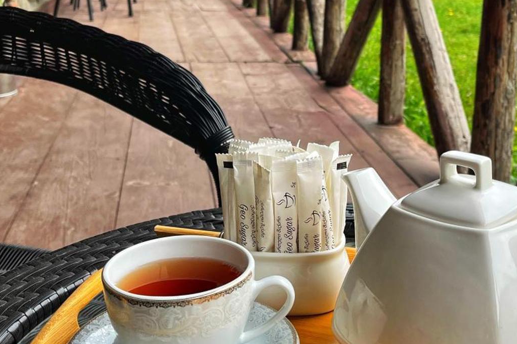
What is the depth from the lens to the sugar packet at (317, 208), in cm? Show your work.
Edges: (313, 152), (316, 251)
Actual size parallel to the image plane ≈ 8.6 cm
Size in pixels = √((316 - 313)² + (251 - 152)²) = 99 px
Focal length ≈ 740 px
Distance = focal length · actual size / size in pixels = 740 · 8.6 / 99 = 64.3 cm
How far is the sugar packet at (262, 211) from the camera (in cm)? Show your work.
Edges: (263, 164), (265, 251)
Actual size parallel to the image plane ≈ 7.5 cm
Size in pixels = √((265 - 263)² + (251 - 164)²) = 87 px
Distance = focal length · actual size / size in pixels = 740 · 7.5 / 87 = 63.8 cm
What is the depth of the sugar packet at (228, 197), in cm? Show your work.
Edges: (224, 153), (232, 240)
Actual size parallel to the image plane ≈ 7.7 cm
Size in pixels = √((232 - 224)² + (240 - 153)²) = 87 px
Distance = focal length · actual size / size in pixels = 740 · 7.7 / 87 = 65.5 cm
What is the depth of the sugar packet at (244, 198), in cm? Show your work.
Edges: (242, 156), (247, 248)
Actual size parallel to the image plane ≈ 8.0 cm
Size in pixels = √((247 - 242)² + (248 - 156)²) = 92 px
Distance = focal length · actual size / size in pixels = 740 · 8.0 / 92 = 64.3 cm
